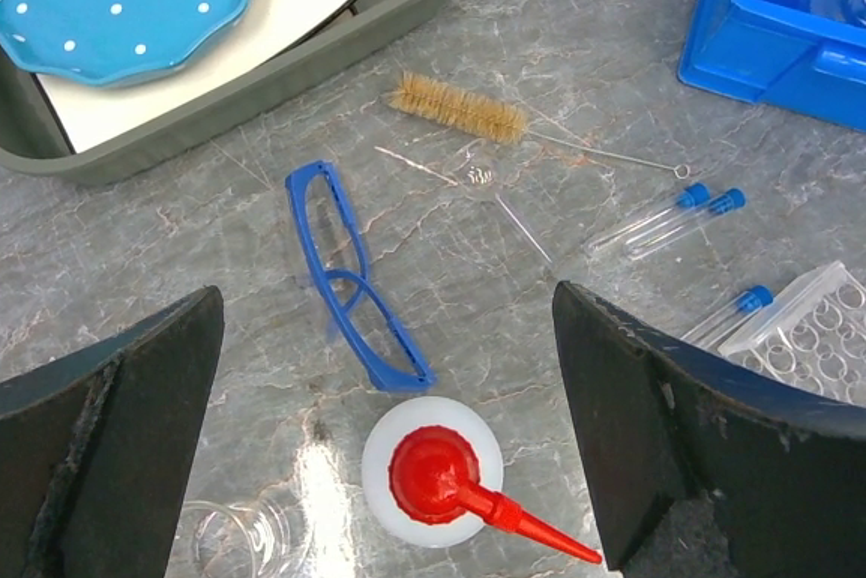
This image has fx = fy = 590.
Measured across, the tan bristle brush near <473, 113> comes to 24 millimetres.
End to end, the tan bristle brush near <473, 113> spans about 87 millimetres.
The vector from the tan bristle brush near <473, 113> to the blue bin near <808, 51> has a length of 198 millimetres.
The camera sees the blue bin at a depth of 340 millimetres.
